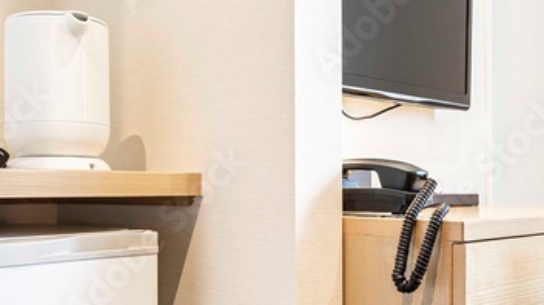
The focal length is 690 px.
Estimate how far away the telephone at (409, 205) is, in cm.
116.2
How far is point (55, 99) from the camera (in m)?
1.176
